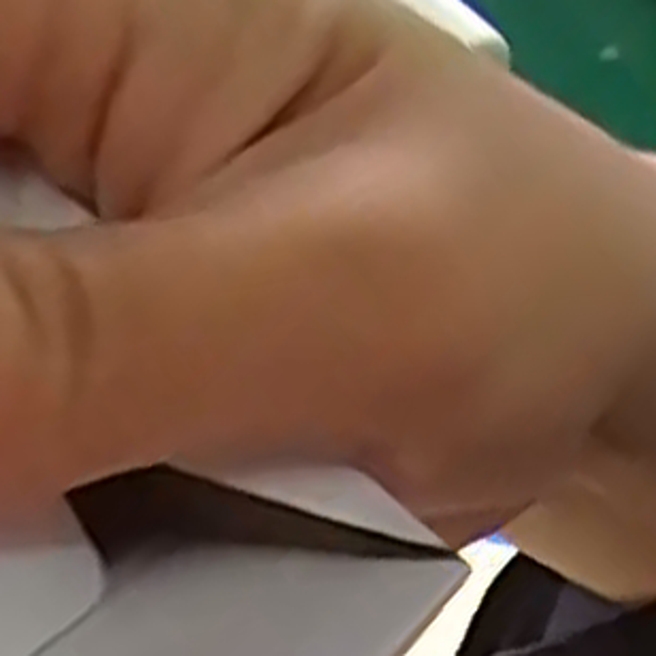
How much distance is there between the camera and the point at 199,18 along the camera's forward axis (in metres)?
0.13

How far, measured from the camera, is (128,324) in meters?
0.12

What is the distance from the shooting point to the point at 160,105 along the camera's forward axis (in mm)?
130

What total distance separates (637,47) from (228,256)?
462mm

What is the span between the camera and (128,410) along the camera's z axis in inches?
4.57

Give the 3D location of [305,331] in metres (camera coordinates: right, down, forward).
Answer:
(-0.002, 0.000, 0.120)

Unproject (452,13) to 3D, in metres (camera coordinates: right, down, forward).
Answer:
(0.038, -0.096, 0.472)

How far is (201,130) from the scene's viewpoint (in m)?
0.13

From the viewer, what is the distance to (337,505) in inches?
5.19

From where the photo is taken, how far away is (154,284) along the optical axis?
117mm

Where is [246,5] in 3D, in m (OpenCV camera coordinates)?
(-0.007, -0.027, 0.133)

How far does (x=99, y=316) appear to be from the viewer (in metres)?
0.12

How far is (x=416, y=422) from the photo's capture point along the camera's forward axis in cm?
13.1
